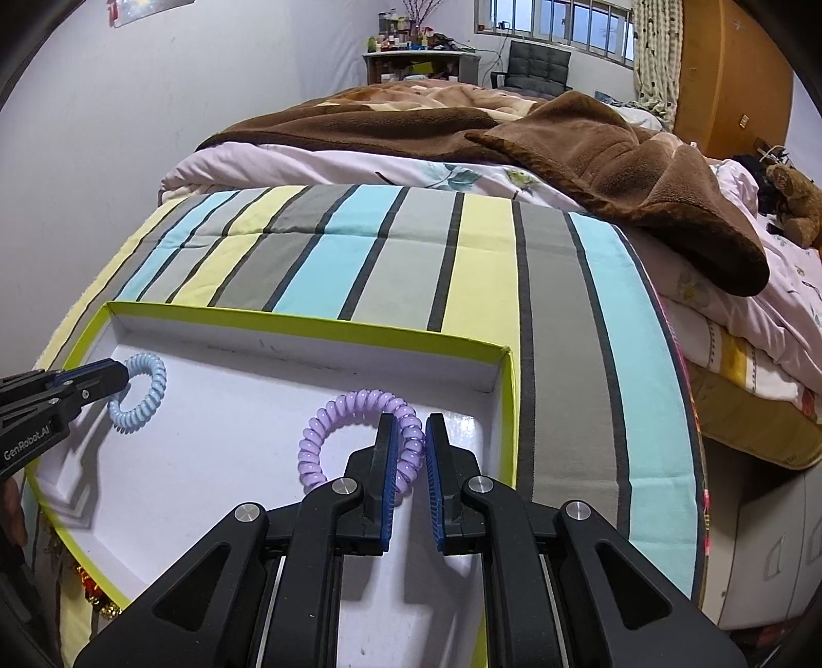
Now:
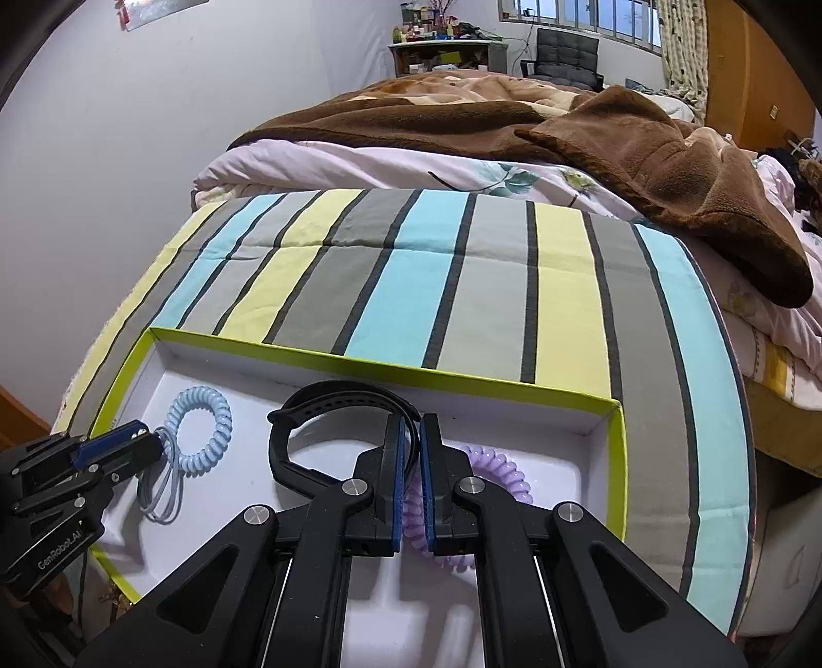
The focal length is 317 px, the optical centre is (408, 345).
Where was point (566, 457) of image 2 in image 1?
[469, 413]
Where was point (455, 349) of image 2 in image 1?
[366, 314]
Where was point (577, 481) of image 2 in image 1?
[479, 437]
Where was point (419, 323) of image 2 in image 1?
[336, 294]
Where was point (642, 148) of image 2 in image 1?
[591, 148]
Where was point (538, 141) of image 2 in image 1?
[486, 143]
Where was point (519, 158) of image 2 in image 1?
[467, 159]
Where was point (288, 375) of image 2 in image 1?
[221, 337]
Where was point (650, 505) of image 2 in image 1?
[566, 468]
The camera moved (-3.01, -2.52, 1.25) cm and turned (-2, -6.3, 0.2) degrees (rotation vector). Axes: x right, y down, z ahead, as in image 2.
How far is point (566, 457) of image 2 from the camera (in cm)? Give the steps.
In image 1: (469, 413)
Lens distortion: too large to triangulate
Estimated depth ≈ 12.4 cm
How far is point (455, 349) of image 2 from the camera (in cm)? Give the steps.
In image 1: (366, 314)
Lens distortion: small
Without the rotation = (366, 314) rotated by (2, 6.3, -0.2) degrees = (401, 303)
Shift in x = 401 - 455 = -54 px
Pixels from centre = 401 - 408 = -7 px
Depth = (focal length · move right - pixels from centre · move ahead) / shift = (317 · (-3.01) - (-7) · 1.25) / (-54) = (-954.17 - (-8.75)) / (-54) = -945.42 / (-54) = 17.5 cm
